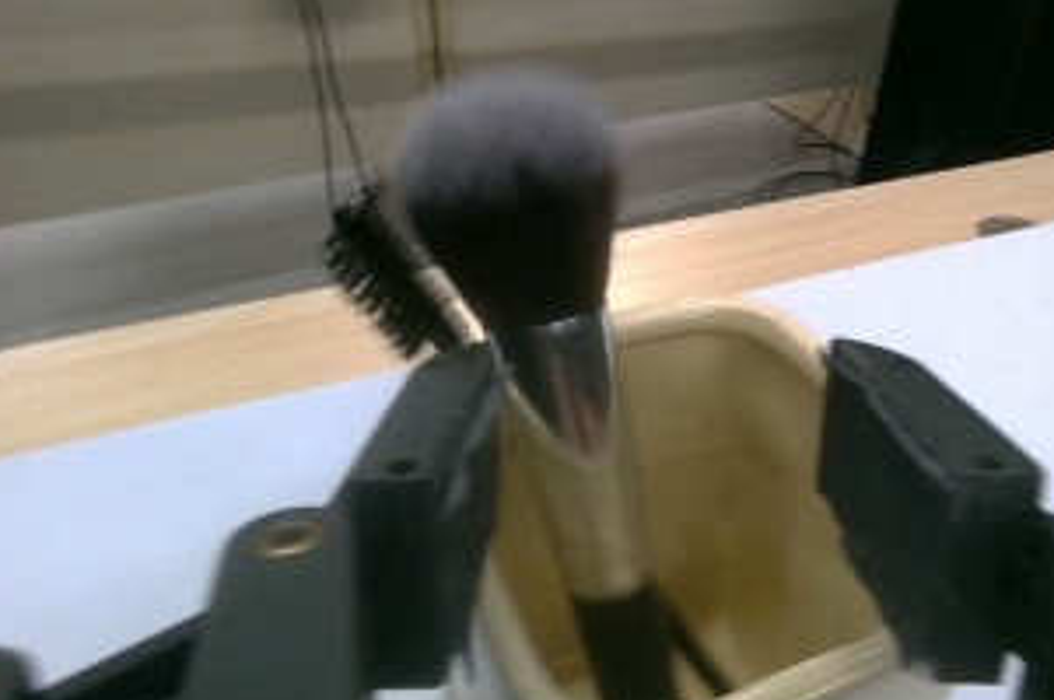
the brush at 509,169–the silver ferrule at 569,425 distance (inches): 1.6
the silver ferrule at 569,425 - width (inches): 0.7
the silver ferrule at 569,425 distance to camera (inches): 4.5
